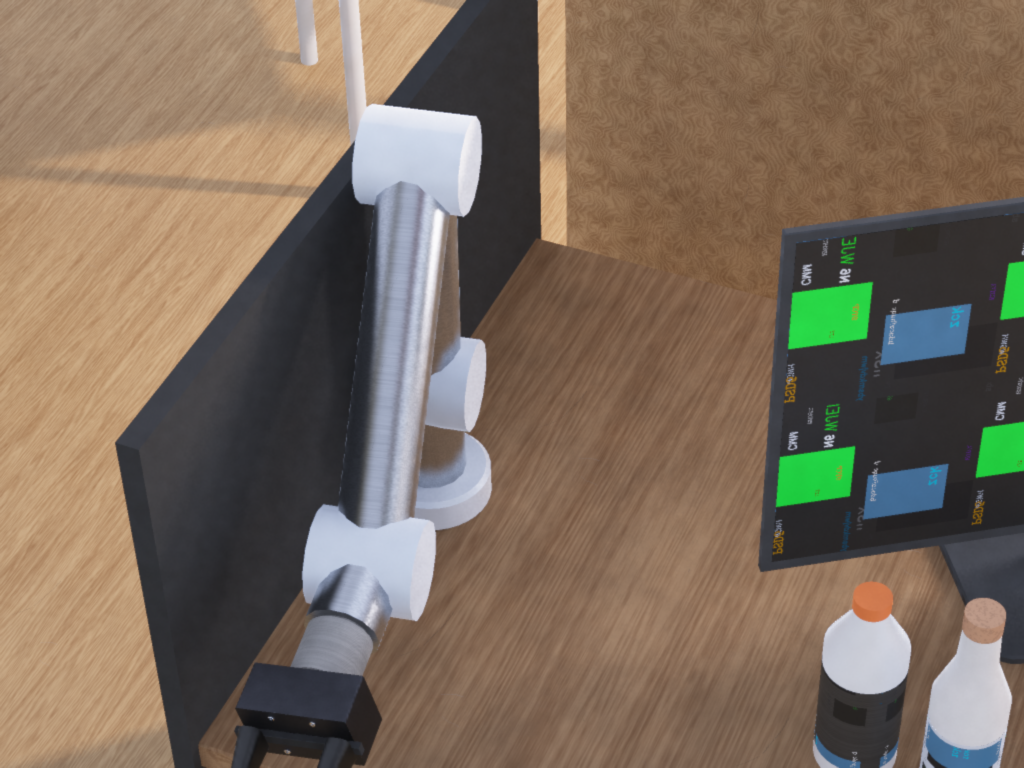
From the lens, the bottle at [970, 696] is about 178cm away.
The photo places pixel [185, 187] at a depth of 370cm.
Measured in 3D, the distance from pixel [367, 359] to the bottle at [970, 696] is 53cm.
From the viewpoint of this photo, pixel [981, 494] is 198cm away.
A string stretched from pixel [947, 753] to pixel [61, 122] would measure 238cm.
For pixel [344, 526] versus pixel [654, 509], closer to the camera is pixel [344, 526].
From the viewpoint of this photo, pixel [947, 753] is 182cm away.
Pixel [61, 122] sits 384cm from the camera.
